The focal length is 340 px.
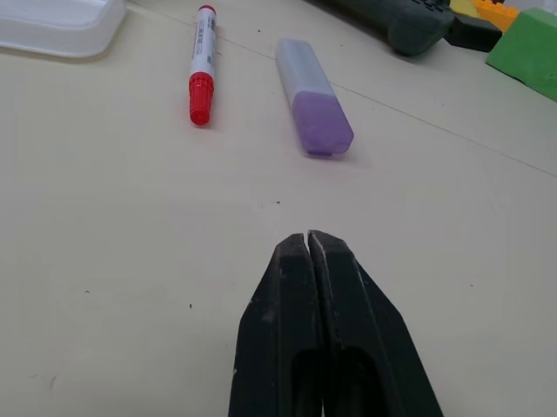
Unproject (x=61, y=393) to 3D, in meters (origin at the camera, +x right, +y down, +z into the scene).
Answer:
(-0.052, 0.045, 0.083)

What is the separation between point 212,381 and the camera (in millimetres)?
87

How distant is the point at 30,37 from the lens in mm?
181

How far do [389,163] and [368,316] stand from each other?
13.5 centimetres

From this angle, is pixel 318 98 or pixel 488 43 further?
pixel 488 43

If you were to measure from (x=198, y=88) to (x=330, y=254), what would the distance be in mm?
136

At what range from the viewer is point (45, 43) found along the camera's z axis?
7.16 inches

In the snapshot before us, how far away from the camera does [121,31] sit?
0.697ft

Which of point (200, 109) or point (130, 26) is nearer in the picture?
point (200, 109)

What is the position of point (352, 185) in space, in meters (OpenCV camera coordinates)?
(0.038, -0.012, 0.165)

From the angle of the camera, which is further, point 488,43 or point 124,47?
point 488,43

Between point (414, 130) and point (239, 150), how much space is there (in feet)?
0.40

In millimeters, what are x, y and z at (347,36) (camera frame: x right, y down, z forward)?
(65, -154, 302)

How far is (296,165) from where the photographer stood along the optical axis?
165mm

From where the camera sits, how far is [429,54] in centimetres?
32.7

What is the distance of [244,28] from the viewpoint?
0.860 ft

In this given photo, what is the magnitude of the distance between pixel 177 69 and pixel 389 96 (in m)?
0.14

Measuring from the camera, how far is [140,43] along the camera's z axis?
0.21 metres

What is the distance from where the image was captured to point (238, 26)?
26.2cm

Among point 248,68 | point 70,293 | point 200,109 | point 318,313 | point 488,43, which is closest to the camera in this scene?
point 318,313

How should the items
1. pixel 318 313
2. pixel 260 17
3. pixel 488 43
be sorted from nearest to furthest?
pixel 318 313 → pixel 260 17 → pixel 488 43

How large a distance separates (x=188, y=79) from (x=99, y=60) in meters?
0.05

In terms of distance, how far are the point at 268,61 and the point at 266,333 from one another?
8.34 inches
